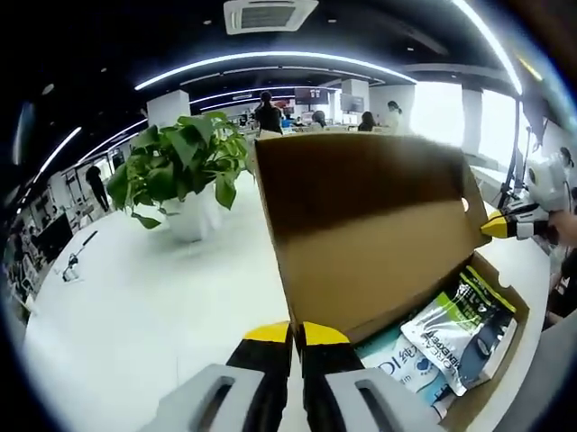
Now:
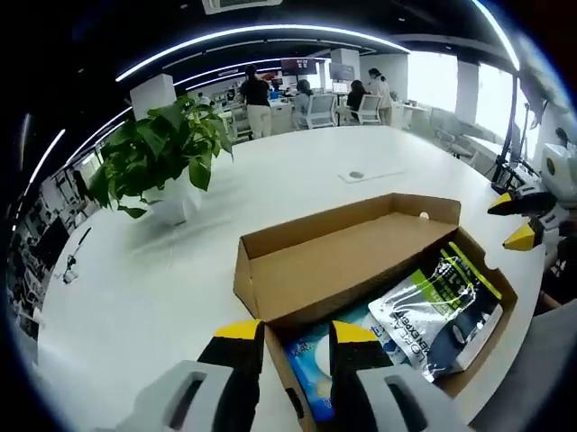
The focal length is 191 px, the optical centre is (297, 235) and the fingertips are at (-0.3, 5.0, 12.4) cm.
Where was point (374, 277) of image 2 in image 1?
[403, 304]
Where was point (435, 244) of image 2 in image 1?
[455, 269]
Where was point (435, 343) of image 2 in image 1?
[463, 357]
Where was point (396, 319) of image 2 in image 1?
[427, 339]
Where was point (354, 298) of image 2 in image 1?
[387, 323]
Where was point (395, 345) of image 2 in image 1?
[428, 363]
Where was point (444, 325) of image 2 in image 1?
[469, 340]
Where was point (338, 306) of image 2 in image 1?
[372, 332]
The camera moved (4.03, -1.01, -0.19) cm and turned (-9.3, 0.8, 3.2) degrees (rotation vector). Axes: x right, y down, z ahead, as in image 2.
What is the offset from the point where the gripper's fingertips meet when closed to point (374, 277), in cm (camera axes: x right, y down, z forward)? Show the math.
Match in image 1: (403, 304)
Lens distortion: too large to triangulate
Depth ≈ 17.5 cm
Right of the camera ≈ 7.6 cm
Down from the camera ≈ 4.2 cm
Offset = (right, down, depth) − fingertips = (7.6, 4.2, 17.5) − (-0.3, 5.0, 12.4) = (7.9, -0.8, 5.1) cm
Between the fingers? no
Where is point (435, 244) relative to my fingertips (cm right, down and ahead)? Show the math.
Match in image 1: (455, 269)
Lens distortion: too large to triangulate
Depth ≈ 19.7 cm
Right of the camera ≈ 17.5 cm
Down from the camera ≈ 1.2 cm
Offset = (right, down, depth) − fingertips = (17.5, 1.2, 19.7) − (-0.3, 5.0, 12.4) = (17.8, -3.8, 7.3) cm
Between the fingers? no
